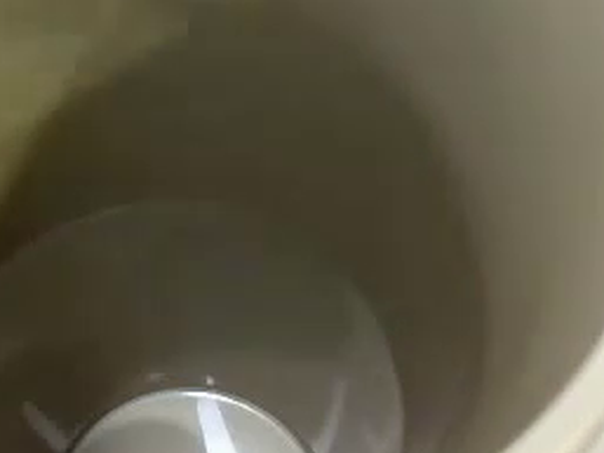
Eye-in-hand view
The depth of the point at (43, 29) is 0.129 m.
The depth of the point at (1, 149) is 0.137 m.
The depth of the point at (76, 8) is 0.129 m.
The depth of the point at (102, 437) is 0.166 m.
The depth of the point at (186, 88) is 0.143 m.
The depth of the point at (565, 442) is 0.065 m.
